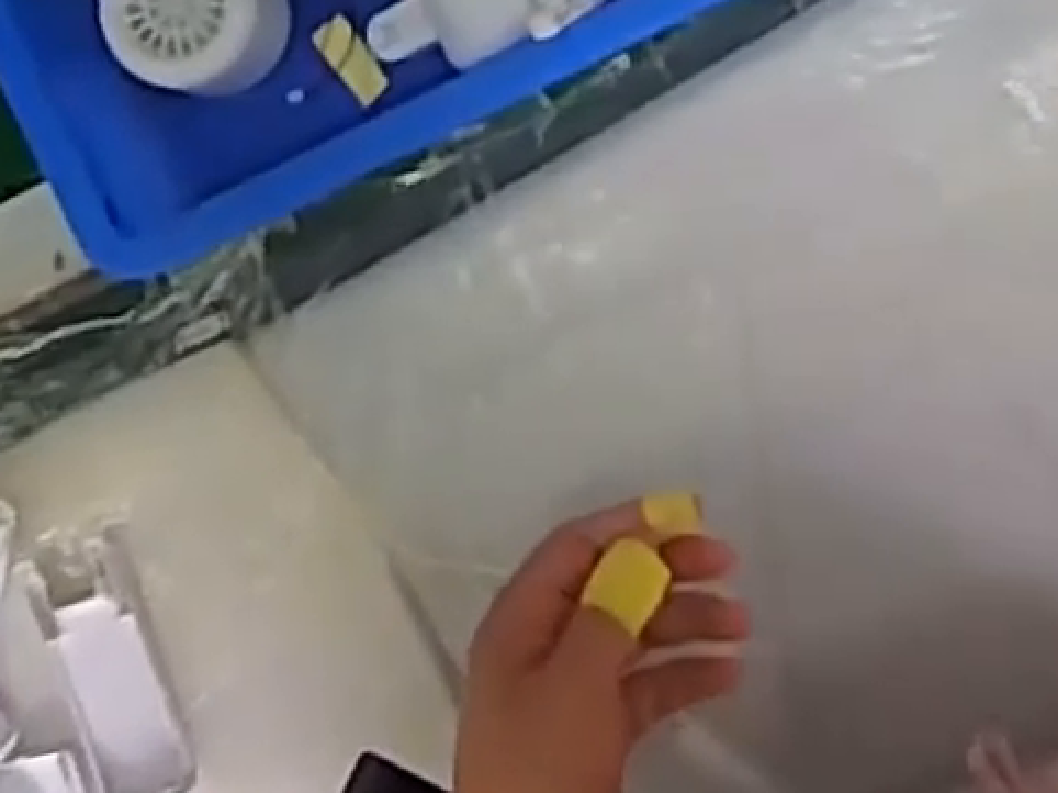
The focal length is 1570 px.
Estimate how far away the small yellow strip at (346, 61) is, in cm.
59.3
